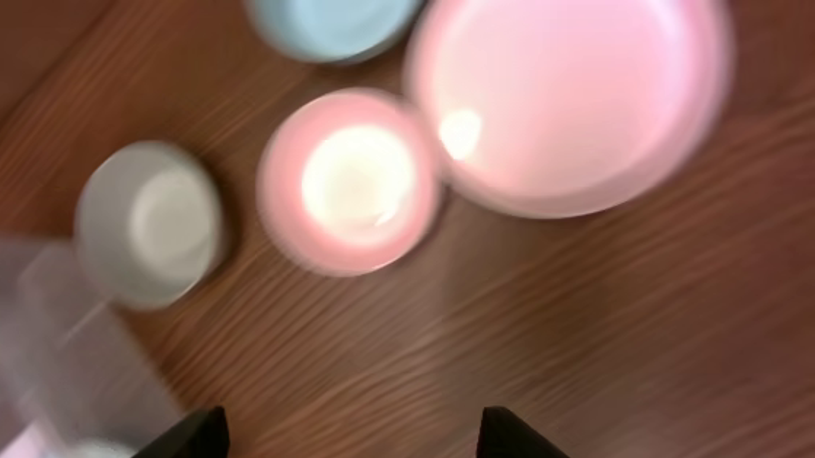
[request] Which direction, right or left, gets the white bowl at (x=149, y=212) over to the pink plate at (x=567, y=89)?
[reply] right
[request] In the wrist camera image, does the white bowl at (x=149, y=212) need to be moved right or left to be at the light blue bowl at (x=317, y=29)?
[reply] right
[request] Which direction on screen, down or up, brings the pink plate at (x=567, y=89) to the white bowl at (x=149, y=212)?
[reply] down
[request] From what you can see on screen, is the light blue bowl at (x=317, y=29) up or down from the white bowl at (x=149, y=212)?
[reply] up
